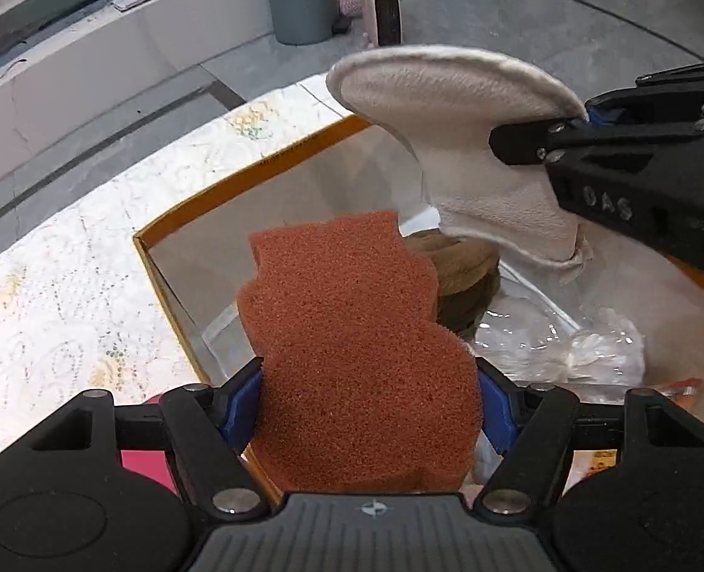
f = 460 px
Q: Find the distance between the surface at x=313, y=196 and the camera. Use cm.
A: Its depth is about 26.3cm.
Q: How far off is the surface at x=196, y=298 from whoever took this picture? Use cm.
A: It's about 25.9cm away.
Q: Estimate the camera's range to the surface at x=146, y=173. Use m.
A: Around 0.428m.
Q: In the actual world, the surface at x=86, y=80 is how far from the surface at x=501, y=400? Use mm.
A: roughly 1592mm
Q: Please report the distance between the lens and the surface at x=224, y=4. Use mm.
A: Around 1334mm.
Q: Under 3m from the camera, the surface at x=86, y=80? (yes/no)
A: Yes.
